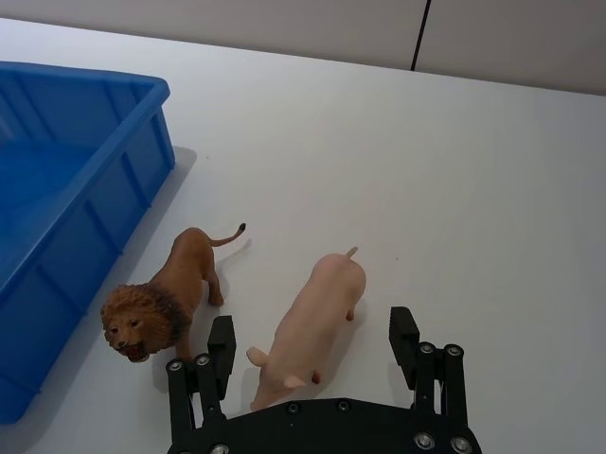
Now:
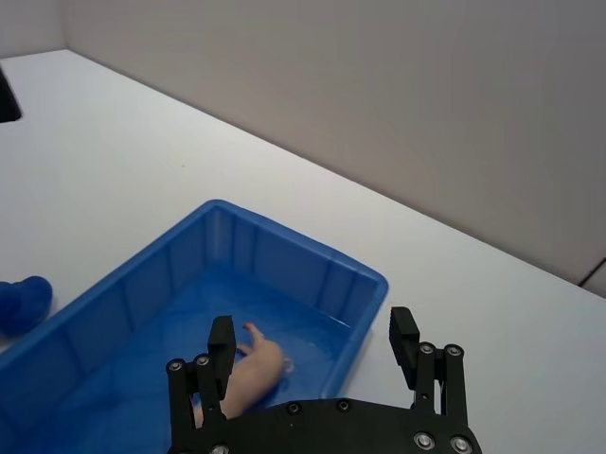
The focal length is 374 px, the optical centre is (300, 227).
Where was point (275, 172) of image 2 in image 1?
[81, 53]
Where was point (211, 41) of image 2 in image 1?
out of view
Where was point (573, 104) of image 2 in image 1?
out of view
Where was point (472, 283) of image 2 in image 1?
[300, 91]
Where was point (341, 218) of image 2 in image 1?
[159, 74]
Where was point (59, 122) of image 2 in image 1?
out of view
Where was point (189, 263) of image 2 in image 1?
out of view
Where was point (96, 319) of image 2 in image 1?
out of view
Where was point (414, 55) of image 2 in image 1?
out of view
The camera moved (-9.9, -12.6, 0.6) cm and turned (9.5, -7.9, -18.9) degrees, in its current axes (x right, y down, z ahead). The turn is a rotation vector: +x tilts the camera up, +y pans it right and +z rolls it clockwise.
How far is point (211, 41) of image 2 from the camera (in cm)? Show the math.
Same point in image 1: out of view, so can't triangulate
Estimated depth ≈ 55.5 cm
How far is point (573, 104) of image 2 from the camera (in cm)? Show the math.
Same point in image 1: out of view, so can't triangulate
Estimated depth ≈ 36.2 cm
